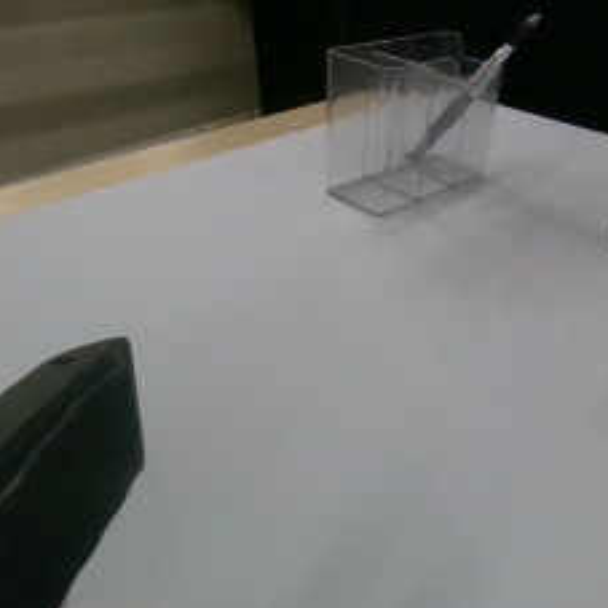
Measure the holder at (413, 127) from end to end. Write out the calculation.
Real size ≈ 12.3 cm
Opposite edges: (413, 36), (413, 199)
Apparent size = 199 − 36 = 163 px
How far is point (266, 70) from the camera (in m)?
1.374
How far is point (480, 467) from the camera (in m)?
0.236
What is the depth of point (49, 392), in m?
0.072
